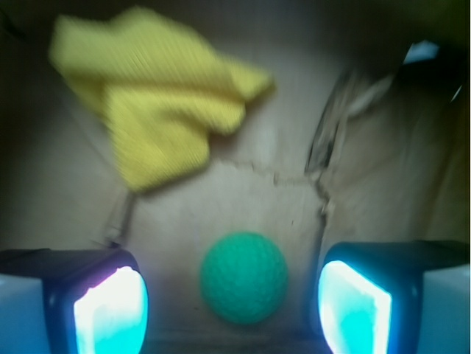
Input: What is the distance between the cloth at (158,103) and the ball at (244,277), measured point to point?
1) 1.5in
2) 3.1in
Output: 2)
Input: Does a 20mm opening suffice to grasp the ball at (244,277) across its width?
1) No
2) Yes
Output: 1)
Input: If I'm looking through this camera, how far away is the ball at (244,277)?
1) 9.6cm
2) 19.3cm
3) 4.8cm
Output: 1)
